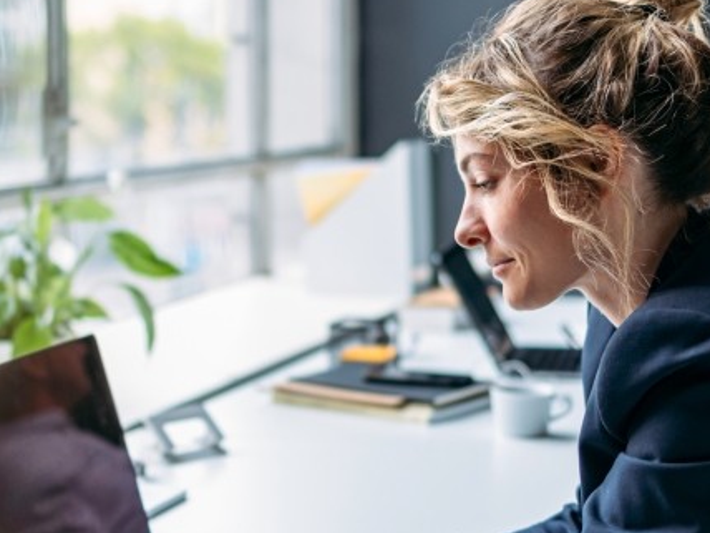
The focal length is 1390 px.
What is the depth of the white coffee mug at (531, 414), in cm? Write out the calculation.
Edge pixels: (490, 404), (573, 404)
Physical span ≈ 13.6 cm
Span in the image = 573 - 490 = 83 px
Depth = focal length × physical span / span in the image = 1390 × 13.6 / 83 = 227.8 cm
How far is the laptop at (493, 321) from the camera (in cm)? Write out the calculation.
Edge pixels: (439, 255), (578, 373)
Physical span ≈ 36.9 cm
Span in the image = √((578 - 439)² + (373 - 255)²) = 182 px
Depth = focal length × physical span / span in the image = 1390 × 36.9 / 182 = 281.8 cm
